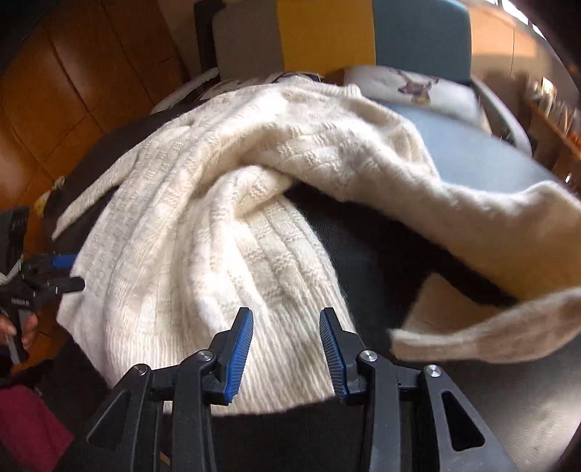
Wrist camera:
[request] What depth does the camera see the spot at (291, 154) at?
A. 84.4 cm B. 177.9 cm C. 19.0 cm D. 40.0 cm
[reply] C
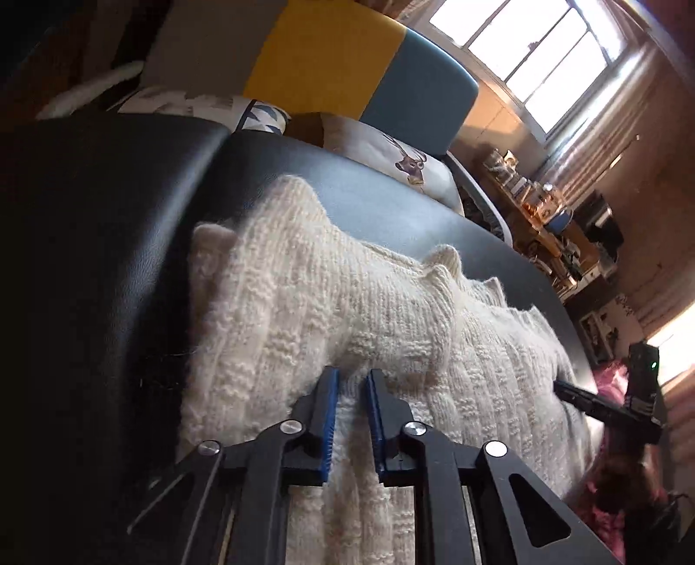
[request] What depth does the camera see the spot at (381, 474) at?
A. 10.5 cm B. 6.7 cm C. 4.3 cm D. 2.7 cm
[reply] B
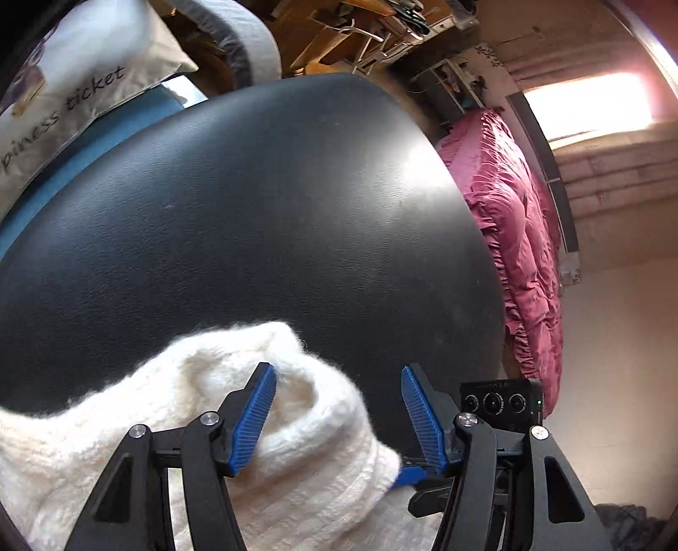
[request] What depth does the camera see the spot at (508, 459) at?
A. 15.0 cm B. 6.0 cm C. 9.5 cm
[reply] B
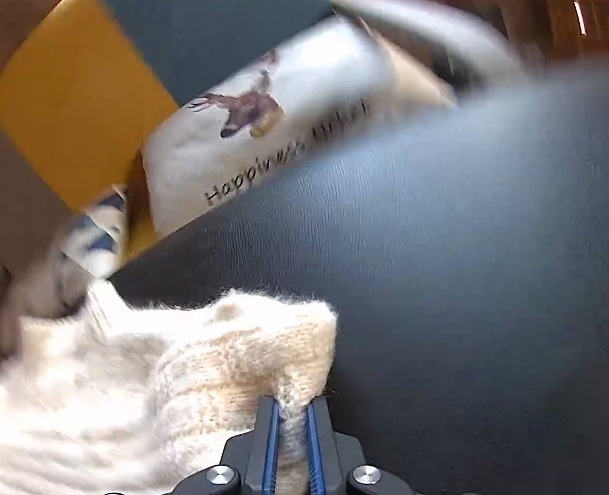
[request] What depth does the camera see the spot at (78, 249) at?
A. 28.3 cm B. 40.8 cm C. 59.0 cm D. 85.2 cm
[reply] C
